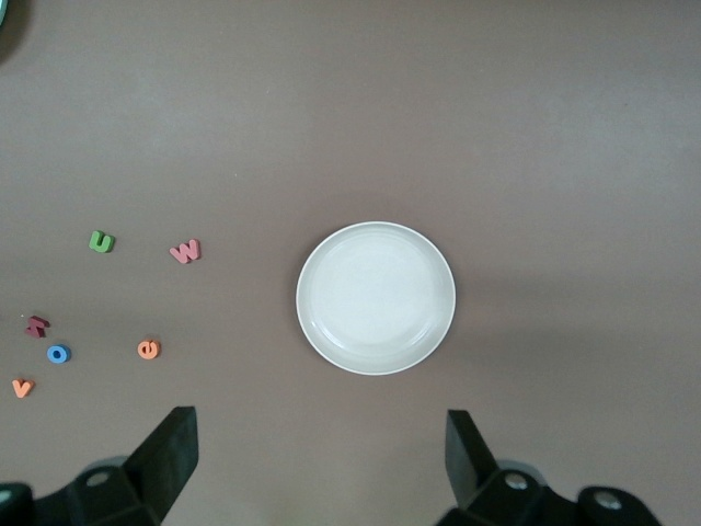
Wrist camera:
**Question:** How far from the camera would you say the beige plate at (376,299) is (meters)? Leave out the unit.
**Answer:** 0.549

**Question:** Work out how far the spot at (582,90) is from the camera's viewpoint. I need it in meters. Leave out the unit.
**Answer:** 0.506

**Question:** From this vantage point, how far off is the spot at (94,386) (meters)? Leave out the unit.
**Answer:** 0.574

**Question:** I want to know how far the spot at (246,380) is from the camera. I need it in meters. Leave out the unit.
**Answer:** 0.574

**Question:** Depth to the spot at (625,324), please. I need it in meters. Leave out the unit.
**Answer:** 0.561

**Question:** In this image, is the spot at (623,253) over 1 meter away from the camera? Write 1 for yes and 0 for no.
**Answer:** 0

